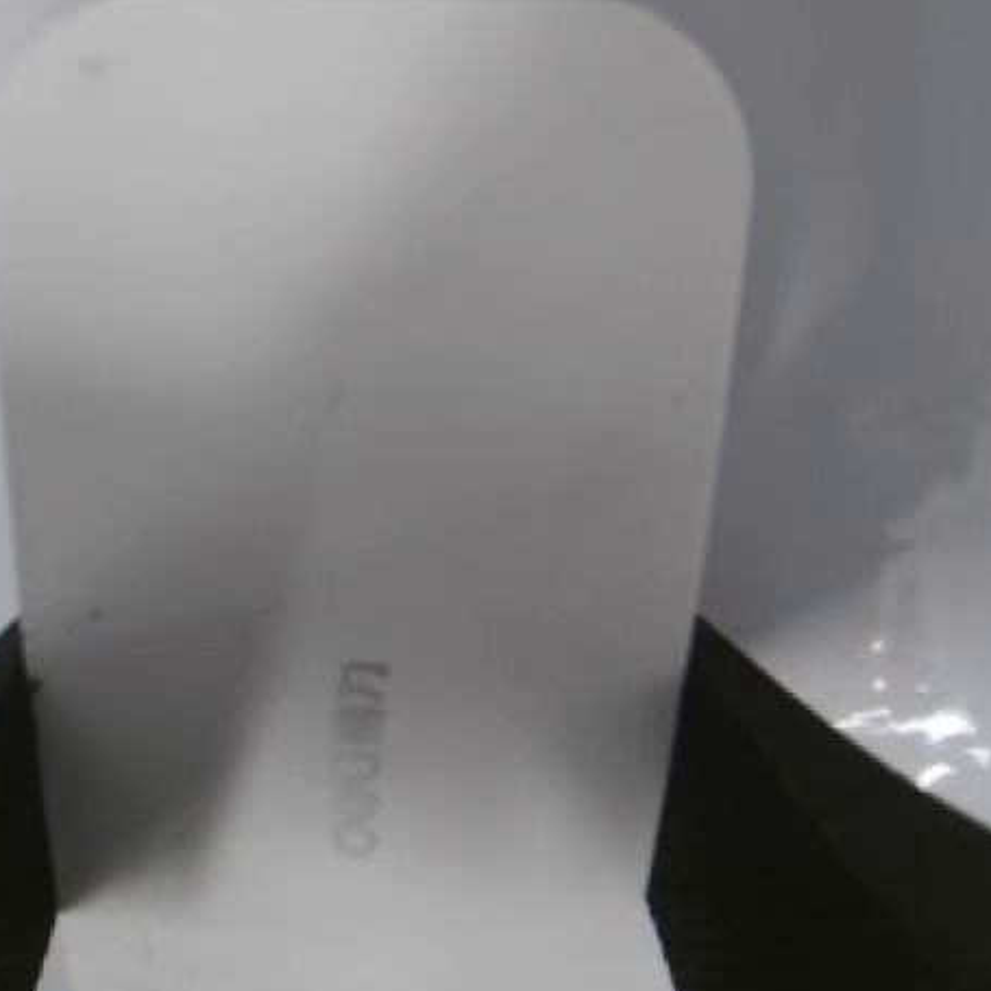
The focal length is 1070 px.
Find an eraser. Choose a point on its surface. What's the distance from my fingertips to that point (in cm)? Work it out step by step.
Where the fingertips would meet: at (351, 667), depth: about 12.1 cm
Eraser: at (358, 397), depth: about 9.2 cm
Ahead = object depth - fingertip depth = 9.2 - 12.1 = -2.9 cm
Right of the fingertips: about 0.1 cm
Down from the fingertips: about -2.9 cm
Straight-line distance = sqrt(ahead^2 + right^2 + down^2) = sqrt((-2.9)^2 + 0.1^2 + (-2.9)^2) = 4.1 cm
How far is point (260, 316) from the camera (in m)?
0.090
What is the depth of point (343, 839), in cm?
10.6
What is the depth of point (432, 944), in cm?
10.9
